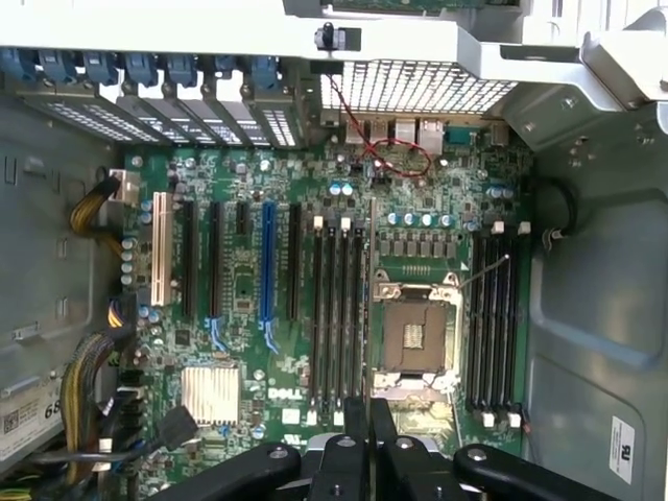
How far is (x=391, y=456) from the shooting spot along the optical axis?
9.5 cm

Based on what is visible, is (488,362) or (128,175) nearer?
(128,175)

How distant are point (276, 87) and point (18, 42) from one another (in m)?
0.11

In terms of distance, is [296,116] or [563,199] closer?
[296,116]

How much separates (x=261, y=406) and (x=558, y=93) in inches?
11.49

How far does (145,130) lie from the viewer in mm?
282

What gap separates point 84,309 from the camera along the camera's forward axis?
0.29 meters

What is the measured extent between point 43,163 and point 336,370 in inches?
9.57

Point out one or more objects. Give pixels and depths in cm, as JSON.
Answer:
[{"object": "bare processor socket", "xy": [414, 335], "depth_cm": 32.7}, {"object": "ram", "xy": [366, 305], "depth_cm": 32.4}]

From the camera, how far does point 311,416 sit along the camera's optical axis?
0.33 m

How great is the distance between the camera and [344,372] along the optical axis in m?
0.33

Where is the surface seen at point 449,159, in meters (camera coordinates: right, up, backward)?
(0.092, 0.076, -0.324)

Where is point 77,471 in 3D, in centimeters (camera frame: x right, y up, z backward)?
(-15.9, -13.5, -25.3)

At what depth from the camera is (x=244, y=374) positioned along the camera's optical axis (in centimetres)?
32.7

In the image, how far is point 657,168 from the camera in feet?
0.63

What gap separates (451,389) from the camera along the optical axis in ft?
1.07

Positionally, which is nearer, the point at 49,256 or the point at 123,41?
the point at 123,41

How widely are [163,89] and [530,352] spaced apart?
313mm
